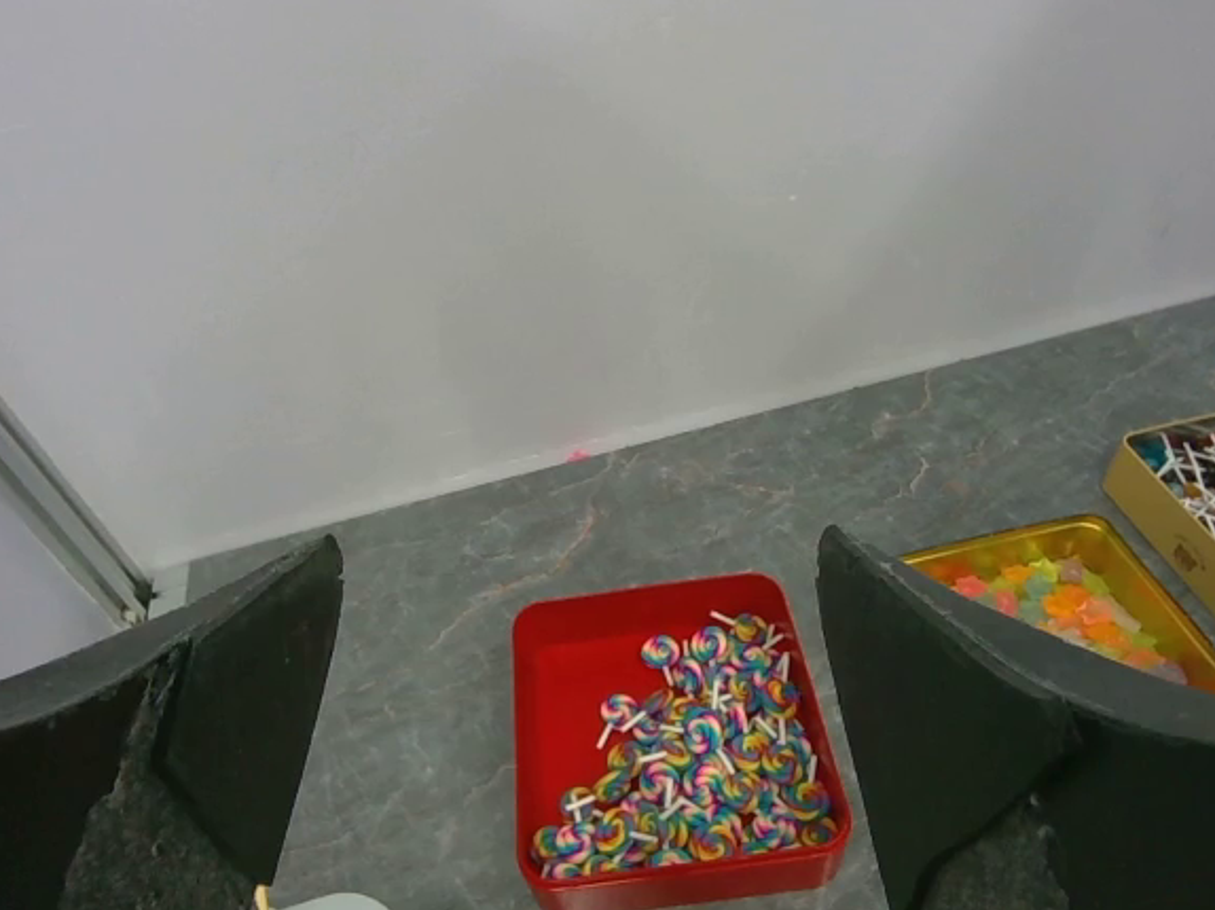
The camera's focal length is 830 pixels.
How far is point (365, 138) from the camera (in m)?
0.532
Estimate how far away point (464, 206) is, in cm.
57.9
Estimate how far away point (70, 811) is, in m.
0.072
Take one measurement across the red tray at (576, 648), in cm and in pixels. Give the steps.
Real size ≈ 19.4 cm
Edges: (651, 587), (692, 902)
Size in pixels = √((692 - 651)² + (902 - 587)²) = 318 px
